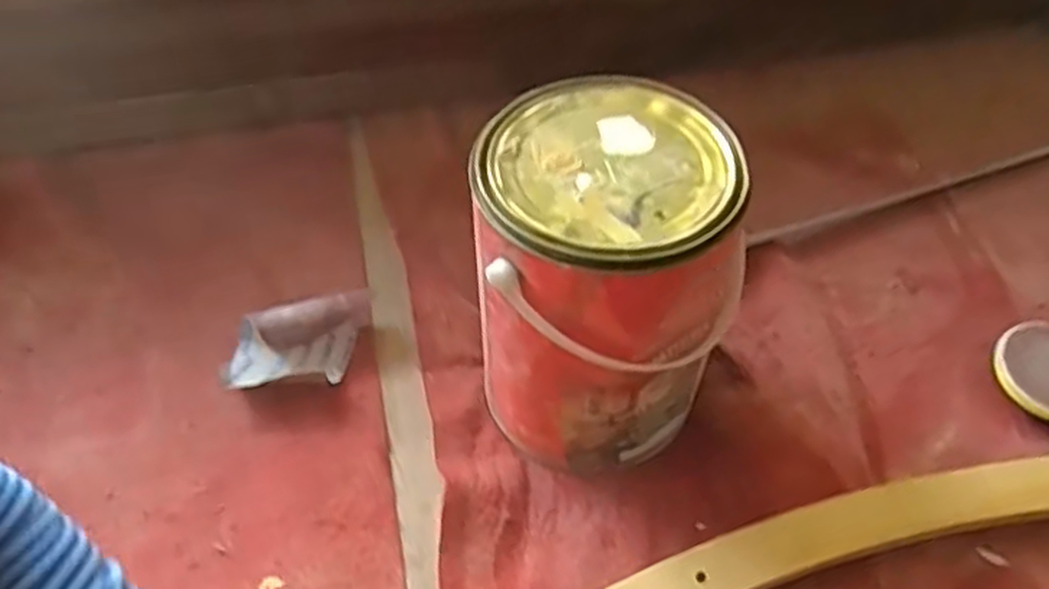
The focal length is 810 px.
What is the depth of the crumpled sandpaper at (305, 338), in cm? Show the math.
Endpoints: (239, 328), (370, 322)
Actual span ≈ 11.1 cm
Apparent span = √((370 − 239)² + (328 − 322)²) = 131 px
Depth = focal length × actual span ÷ apparent span = 810 × 11.1 ÷ 131 = 68.6 cm
